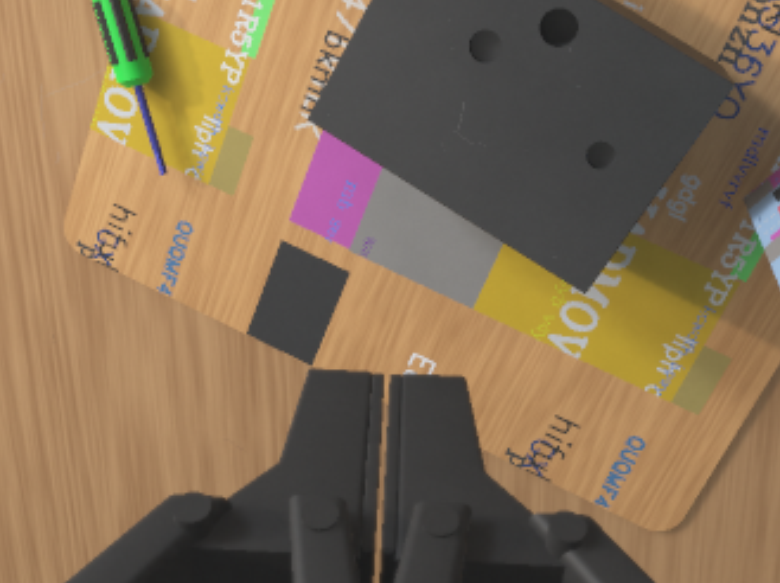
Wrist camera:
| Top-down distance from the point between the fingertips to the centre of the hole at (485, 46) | 34 millimeters |
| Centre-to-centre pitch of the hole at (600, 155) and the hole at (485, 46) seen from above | 53 millimeters |
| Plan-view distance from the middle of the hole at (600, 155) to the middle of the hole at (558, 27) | 45 millimeters |
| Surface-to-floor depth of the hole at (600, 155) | 4 millimeters |
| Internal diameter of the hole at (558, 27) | 12 millimeters |
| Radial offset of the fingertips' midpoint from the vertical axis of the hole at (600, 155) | 25 millimeters |
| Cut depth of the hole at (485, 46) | 4 millimeters |
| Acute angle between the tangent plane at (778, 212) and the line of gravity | 0° |
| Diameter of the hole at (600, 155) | 10 millimeters |
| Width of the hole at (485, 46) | 11 millimeters |
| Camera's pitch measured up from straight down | 25° |
